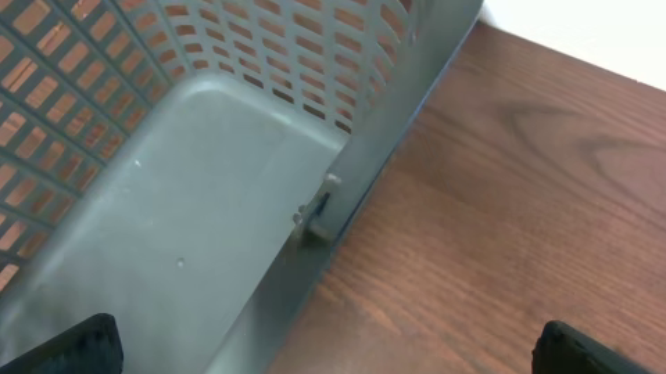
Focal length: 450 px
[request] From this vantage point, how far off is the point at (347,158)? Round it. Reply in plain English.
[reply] The z-distance from the camera to the point at (347,158) is 16 cm.
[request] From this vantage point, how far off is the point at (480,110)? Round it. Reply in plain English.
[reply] The z-distance from the camera to the point at (480,110) is 48 cm.
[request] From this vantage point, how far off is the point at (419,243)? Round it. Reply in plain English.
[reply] The z-distance from the camera to the point at (419,243) is 43 cm.
